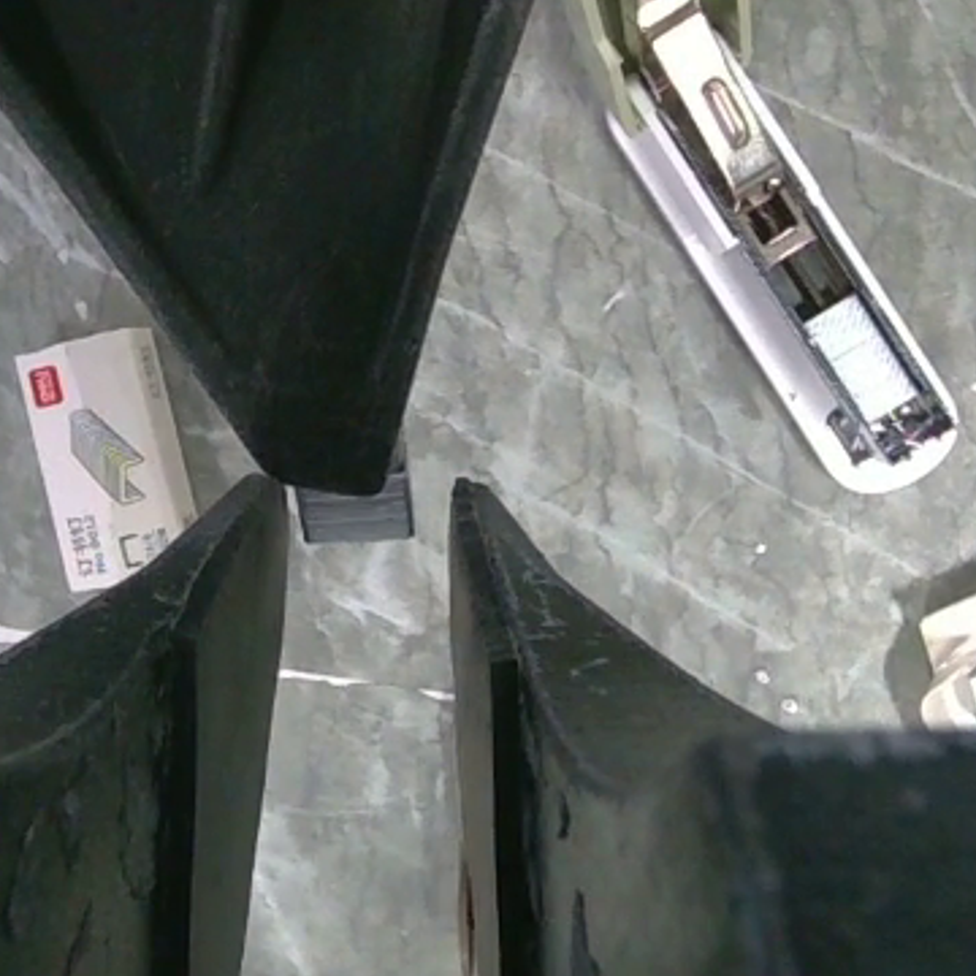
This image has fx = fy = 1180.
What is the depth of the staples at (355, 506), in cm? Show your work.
Real size ≈ 1.2 cm
Endpoints: (300, 517), (409, 496)
Size in pixels = √((409 − 300)² + (517 − 496)²) = 111 px
Depth = focal length × real size ÷ size in pixels = 1180 × 1.2 ÷ 111 = 12.8 cm
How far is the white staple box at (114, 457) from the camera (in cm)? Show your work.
Real size ≈ 3.1 cm
Endpoints: (43, 476), (179, 441)
Size in pixels = √((179 − 43)² + (476 − 441)²) = 140 px
Depth = focal length × real size ÷ size in pixels = 1180 × 3.1 ÷ 140 = 26.1 cm
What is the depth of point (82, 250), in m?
0.27
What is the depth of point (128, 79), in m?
0.10
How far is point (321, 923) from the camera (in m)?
0.27
